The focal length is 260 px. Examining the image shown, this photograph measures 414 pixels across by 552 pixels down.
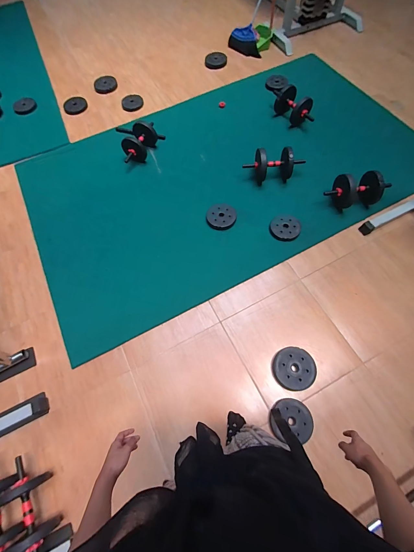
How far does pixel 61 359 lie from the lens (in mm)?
1255

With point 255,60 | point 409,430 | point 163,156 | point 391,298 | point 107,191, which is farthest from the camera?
point 255,60

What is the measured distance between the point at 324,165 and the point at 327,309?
3.071ft

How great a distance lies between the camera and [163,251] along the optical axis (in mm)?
1392

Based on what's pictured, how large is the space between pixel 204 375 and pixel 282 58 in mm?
2496

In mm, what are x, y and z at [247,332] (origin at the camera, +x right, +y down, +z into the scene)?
(197, 280, 1266)

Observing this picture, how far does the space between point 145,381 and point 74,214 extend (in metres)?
1.043

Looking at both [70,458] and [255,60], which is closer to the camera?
[70,458]

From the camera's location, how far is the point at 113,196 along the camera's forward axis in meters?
1.528

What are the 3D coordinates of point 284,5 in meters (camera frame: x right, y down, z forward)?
(0.606, -2.119, 2.015)

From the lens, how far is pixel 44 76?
202.6cm

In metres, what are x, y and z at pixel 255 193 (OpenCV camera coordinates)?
(0.301, -0.511, 1.597)

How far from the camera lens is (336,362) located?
3.886ft

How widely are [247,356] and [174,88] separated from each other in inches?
82.58

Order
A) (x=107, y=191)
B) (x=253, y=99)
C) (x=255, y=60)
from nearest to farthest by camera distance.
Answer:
(x=107, y=191) < (x=253, y=99) < (x=255, y=60)

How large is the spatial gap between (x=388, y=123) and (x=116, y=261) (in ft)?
6.357

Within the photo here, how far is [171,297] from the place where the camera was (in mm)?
1334

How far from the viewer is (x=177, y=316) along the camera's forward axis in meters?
1.315

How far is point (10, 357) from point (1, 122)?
1748 mm

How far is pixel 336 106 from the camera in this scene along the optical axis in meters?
1.854

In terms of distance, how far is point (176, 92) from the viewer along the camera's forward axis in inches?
79.02

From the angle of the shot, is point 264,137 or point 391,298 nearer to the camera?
point 391,298

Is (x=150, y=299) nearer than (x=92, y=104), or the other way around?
(x=150, y=299)
